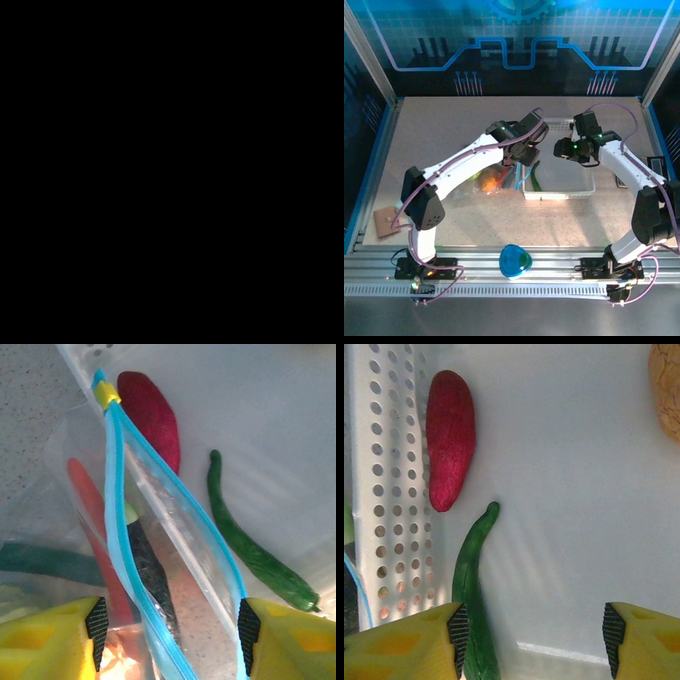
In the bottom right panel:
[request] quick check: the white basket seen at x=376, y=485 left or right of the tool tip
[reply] left
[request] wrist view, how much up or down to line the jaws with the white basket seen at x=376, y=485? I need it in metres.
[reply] up 0.006
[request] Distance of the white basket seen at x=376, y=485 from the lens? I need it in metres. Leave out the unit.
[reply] 0.193
